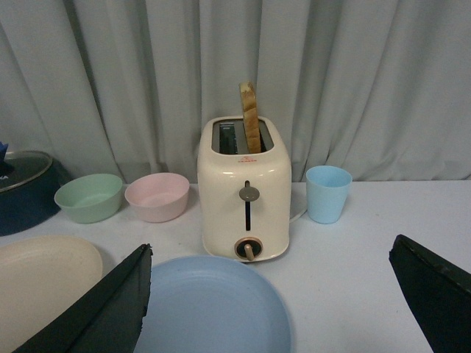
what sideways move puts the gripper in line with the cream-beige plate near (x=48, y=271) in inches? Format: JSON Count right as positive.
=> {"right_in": -11}
